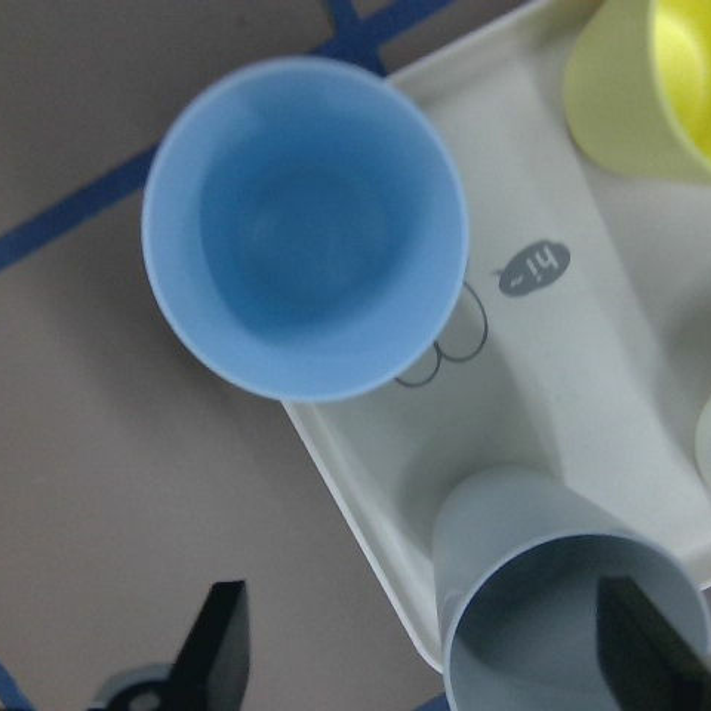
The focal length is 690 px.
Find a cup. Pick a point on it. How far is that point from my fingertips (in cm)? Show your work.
Where the fingertips would meet: at (420, 604), depth ≈ 16.0 cm
Cup: at (305, 218), depth ≈ 23.5 cm
Ahead = object depth - fingertip depth = 23.5 - 16.0 = 7.5 cm
Right of the fingertips ≈ -3.3 cm
Down from the fingertips ≈ -10.5 cm
Straight-line distance = sqrt(ahead^2 + right^2 + down^2) = sqrt(7.5^2 + (-3.3)^2 + (-10.5)^2) = 13.3 cm
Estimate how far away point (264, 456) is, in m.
0.256
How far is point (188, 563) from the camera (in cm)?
26.2
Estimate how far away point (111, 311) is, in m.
0.241
